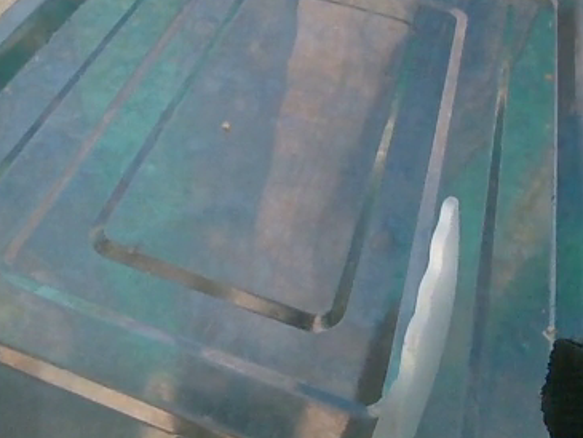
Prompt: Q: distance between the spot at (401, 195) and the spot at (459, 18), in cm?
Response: Approximately 12.8 cm

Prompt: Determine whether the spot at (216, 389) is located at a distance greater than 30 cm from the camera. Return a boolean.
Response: False

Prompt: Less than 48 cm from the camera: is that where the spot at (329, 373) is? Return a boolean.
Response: True

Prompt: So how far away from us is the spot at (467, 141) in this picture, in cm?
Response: Approximately 26.5 cm

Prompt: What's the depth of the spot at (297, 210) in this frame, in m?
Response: Approximately 0.231 m

